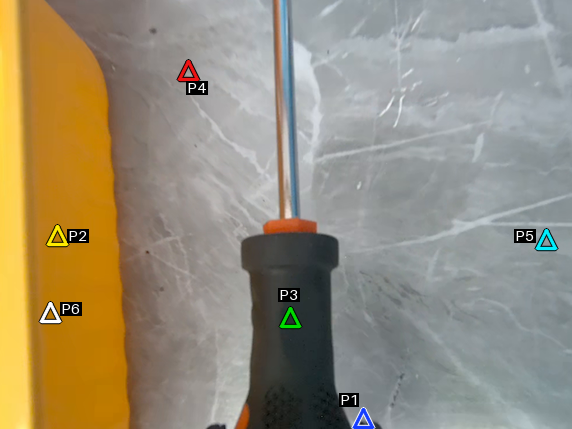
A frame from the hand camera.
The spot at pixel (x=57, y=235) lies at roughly 5 in from the camera.
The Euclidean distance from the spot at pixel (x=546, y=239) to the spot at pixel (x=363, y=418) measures 4 in.
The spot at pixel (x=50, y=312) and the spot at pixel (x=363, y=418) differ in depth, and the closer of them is the spot at pixel (x=50, y=312).
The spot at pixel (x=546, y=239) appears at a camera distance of 6 in.
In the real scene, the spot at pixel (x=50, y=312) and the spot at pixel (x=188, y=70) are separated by 4 in, point to point.
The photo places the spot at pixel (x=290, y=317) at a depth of 3 in.
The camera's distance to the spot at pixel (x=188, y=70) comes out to 7 in.
